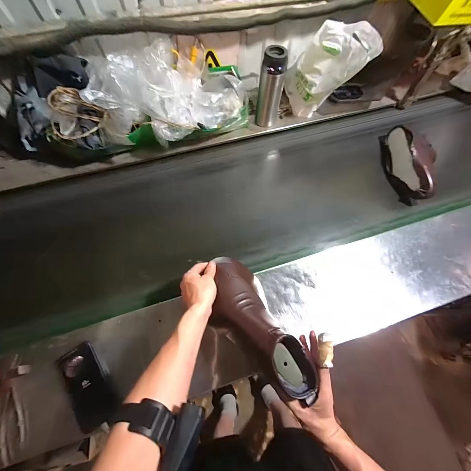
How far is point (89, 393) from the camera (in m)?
0.497
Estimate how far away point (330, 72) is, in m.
0.653
